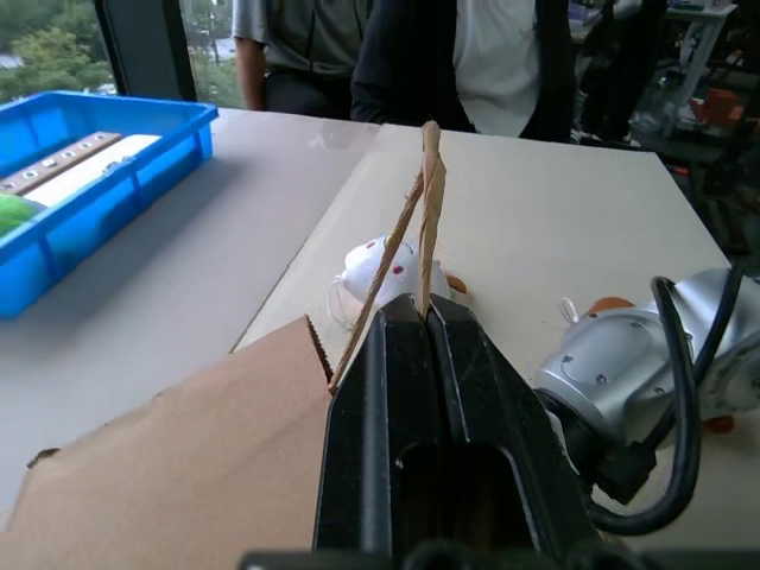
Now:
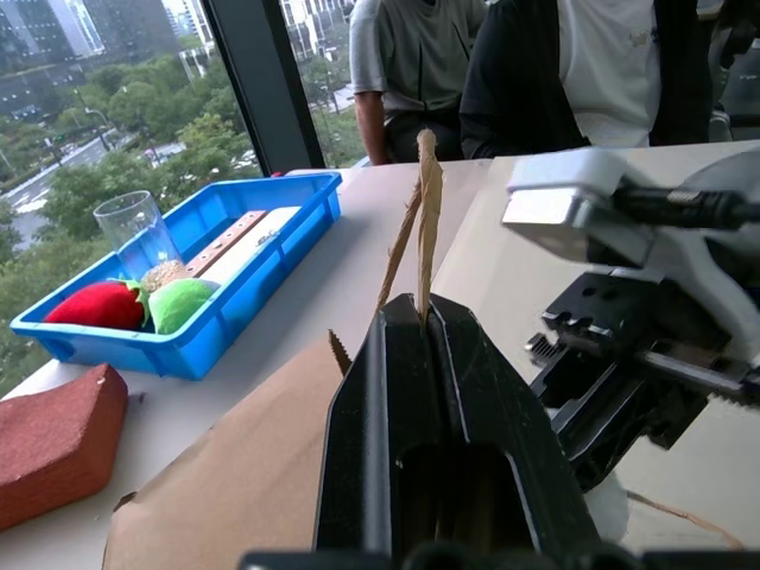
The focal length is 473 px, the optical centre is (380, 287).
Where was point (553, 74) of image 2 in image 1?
[448, 58]
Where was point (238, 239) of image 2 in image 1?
[79, 161]
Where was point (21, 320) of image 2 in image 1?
out of view
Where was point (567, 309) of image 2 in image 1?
moved
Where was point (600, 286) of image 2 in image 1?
moved
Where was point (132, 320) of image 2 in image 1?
out of view
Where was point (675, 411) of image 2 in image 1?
moved
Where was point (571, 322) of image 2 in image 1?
moved
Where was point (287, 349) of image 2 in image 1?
[133, 291]
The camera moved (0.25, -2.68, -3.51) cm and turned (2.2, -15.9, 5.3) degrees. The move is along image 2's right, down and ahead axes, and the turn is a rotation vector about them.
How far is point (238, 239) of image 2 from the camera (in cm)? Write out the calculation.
In image 1: (79, 161)
Lens distortion: small
Corrected for the turn = (79, 161) rotated by (-2.2, 15.9, -5.3) degrees = (233, 213)
Shift in y = 213 - 239 = -26 px
Pixels from centre = 213 - 287 = -74 px
Depth = (focal length · move down - pixels from centre · move ahead) / shift = (473 · (-2.68) - (-74) · (-3.51)) / (-26) = (-1267.64 - 259.74) / (-26) = -1527.38 / (-26) = 58.7 cm
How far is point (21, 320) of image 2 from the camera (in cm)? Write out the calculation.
In image 1: out of view, so can't triangulate
Estimated depth ≈ 47.3 cm
